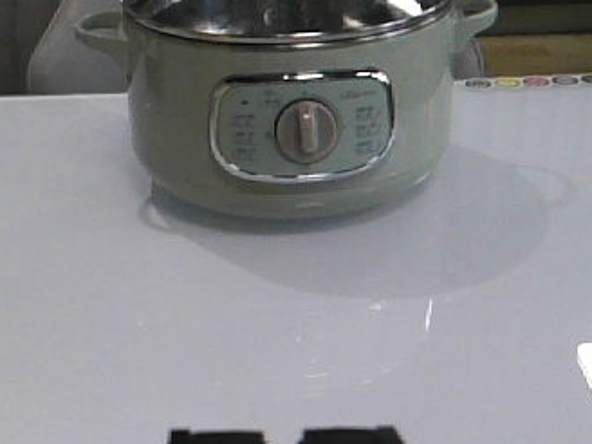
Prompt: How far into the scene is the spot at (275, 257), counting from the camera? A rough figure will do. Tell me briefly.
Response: 60 centimetres.

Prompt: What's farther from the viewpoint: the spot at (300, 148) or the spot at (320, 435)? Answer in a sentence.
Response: The spot at (300, 148) sits farther back.

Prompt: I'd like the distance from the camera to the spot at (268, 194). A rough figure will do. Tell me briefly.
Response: Estimated at 60 centimetres.

